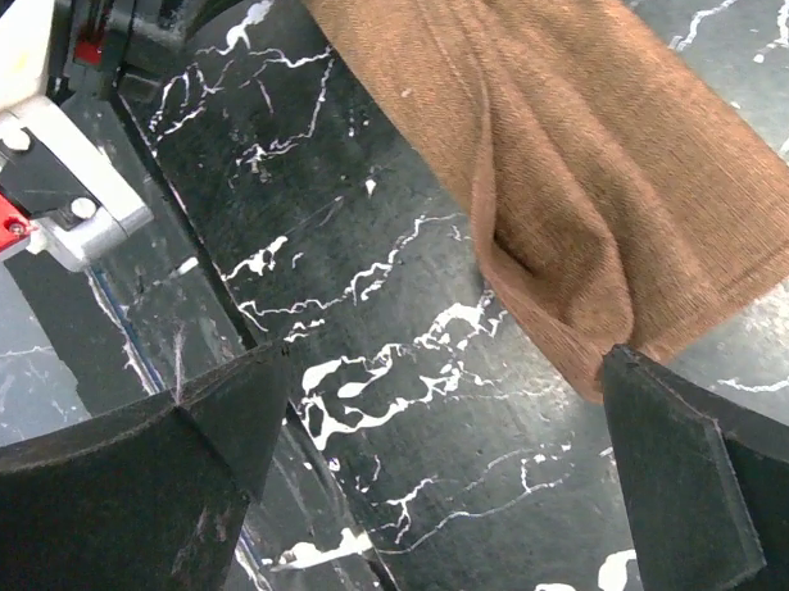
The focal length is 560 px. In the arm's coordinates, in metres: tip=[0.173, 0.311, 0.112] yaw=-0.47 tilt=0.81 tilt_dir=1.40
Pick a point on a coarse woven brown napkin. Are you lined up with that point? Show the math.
Coarse woven brown napkin: pixel (645, 218)
Spot straight below the gripper: (518, 304)
Gap right in the picture ≈ 0.053 m
Gap up in the picture ≈ 0.037 m
Picture right, in the arm's axes = (cos(yaw), sin(yaw)) = (cos(-0.47), sin(-0.47)) = (0.892, -0.453)
Picture up, in the arm's axes = (-sin(yaw), cos(yaw)) = (0.453, 0.892)
Move = gap right * picture right + gap up * picture up = 0.053 * (0.892, -0.453) + 0.037 * (0.453, 0.892) = (0.064, 0.009) m
New position = tip + move = (0.173, 0.311) + (0.064, 0.009) = (0.237, 0.320) m
Length of the move = sqrt(0.064^2 + 0.009^2) = 0.065 m
Lined up (within 0.02 m)? 0.065 >= 0.02, so no
